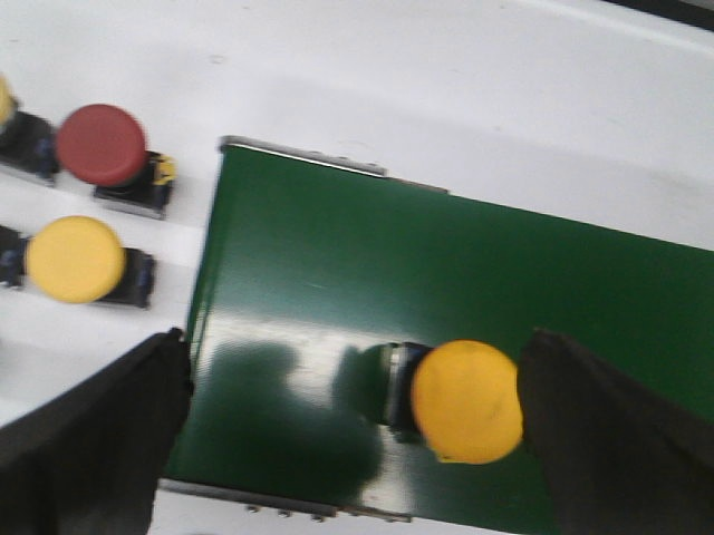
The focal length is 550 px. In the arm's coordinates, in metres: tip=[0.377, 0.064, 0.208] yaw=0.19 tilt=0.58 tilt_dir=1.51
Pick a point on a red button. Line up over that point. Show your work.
Red button: at (100, 138)
Going straight down, the gripper lands at: (298, 376)
Gap right in the picture ≈ -0.093 m
Gap up in the picture ≈ 0.100 m
Picture right, in the arm's axes = (cos(yaw), sin(yaw)) = (cos(0.19), sin(0.19)) = (0.982, 0.189)
Picture up, in the arm's axes = (-sin(yaw), cos(yaw)) = (-0.189, 0.982)
Move = gap right * picture right + gap up * picture up = -0.093 * (0.982, 0.189) + 0.100 * (-0.189, 0.982) = (-0.110, 0.081) m
Target = tip + move = (0.377, 0.064) + (-0.110, 0.081) = (0.267, 0.145) m
Length of the move = sqrt((-0.110)^2 + 0.081^2) = 0.137 m
Lined up before moving (within 0.02 m)? 0.137 >= 0.02, so no
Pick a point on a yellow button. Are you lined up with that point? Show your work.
Yellow button: at (75, 256)
Going straight down, the gripper lands at: (298, 376)
Gap right in the picture ≈ -0.097 m
Gap up in the picture ≈ 0.047 m
Picture right, in the arm's axes = (cos(yaw), sin(yaw)) = (cos(0.19), sin(0.19)) = (0.982, 0.189)
Picture up, in the arm's axes = (-sin(yaw), cos(yaw)) = (-0.189, 0.982)
Move = gap right * picture right + gap up * picture up = -0.097 * (0.982, 0.189) + 0.047 * (-0.189, 0.982) = (-0.104, 0.028) m
Target = tip + move = (0.377, 0.064) + (-0.104, 0.028) = (0.273, 0.092) m
Length of the move = sqrt((-0.104)^2 + 0.028^2) = 0.108 m
Lined up (within 0.02 m)? 0.108 >= 0.02, so no
